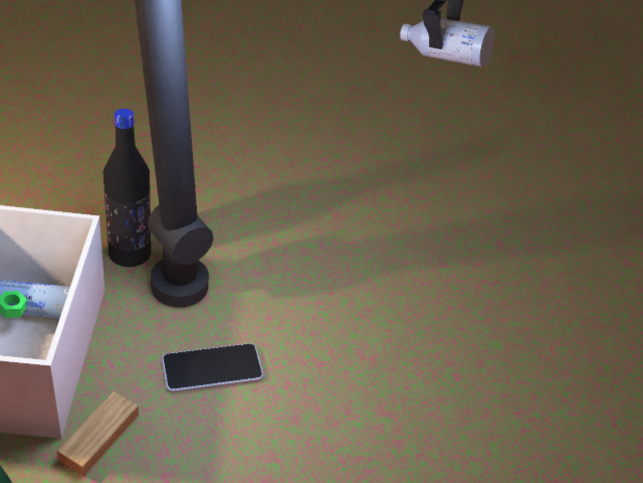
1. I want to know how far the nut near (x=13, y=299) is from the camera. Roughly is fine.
4 ft
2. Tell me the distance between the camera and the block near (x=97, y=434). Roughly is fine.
4 ft
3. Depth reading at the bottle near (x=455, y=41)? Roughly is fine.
5 ft
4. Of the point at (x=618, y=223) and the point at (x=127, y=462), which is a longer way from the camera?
The point at (x=618, y=223)
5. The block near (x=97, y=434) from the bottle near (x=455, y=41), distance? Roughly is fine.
3 ft
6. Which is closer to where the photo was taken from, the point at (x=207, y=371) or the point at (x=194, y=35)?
The point at (x=207, y=371)
